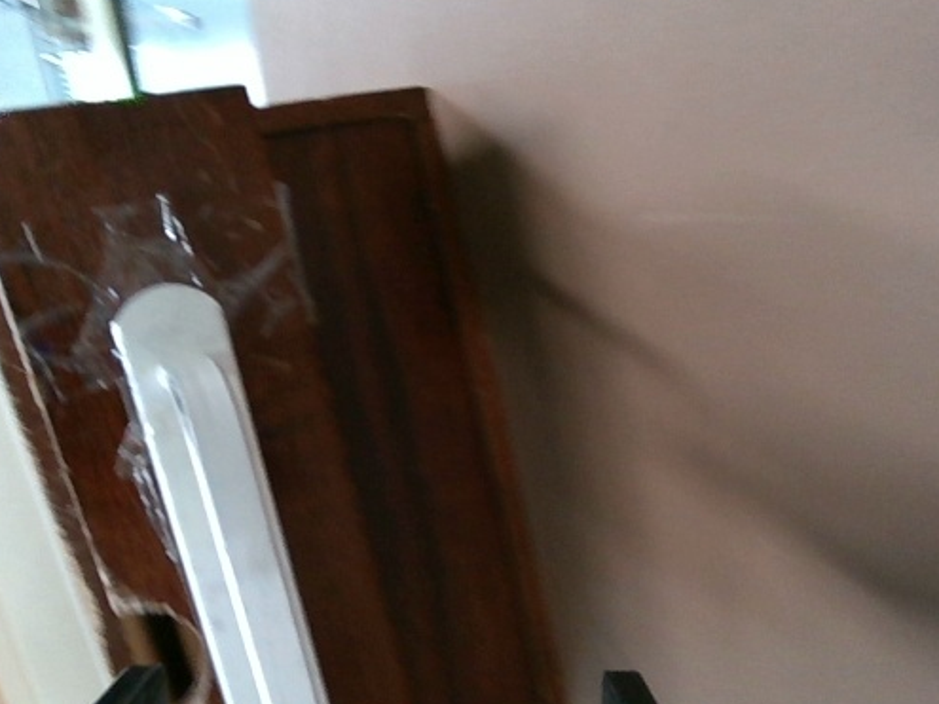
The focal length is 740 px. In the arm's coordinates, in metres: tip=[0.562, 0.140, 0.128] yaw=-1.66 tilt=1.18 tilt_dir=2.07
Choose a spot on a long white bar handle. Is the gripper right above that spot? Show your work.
Long white bar handle: pixel (228, 549)
Where the gripper would land: (820, 442)
Error right in the picture ≈ -0.055 m
Error up in the picture ≈ -0.015 m
Picture right, in the arm's axes = (cos(yaw), sin(yaw)) = (cos(-1.66), sin(-1.66)) = (-0.089, -0.996)
Picture up, in the arm's axes = (-sin(yaw), cos(yaw)) = (0.996, -0.089)
Move = error right · picture right + error up · picture up = -0.055 · (-0.089, -0.996) + (-0.015) · (0.996, -0.089) = (-0.010, 0.056) m
Goal = tip + move = (0.562, 0.140) + (-0.010, 0.056) = (0.552, 0.196) m
Distance to move = √((-0.010)² + 0.056²) = 0.057 m
Lined up (within 0.02 m)? 0.057 ≥ 0.02, so no
